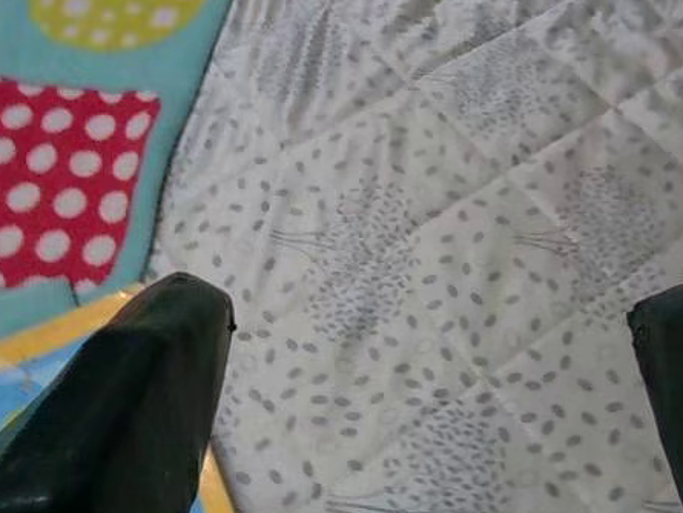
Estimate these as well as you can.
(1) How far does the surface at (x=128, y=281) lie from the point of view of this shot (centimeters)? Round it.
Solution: 38 cm
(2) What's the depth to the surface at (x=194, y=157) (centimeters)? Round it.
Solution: 42 cm
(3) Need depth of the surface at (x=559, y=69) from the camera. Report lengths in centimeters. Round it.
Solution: 44 cm
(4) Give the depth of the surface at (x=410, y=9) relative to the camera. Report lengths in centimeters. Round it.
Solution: 48 cm
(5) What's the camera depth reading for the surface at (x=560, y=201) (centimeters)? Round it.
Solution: 39 cm
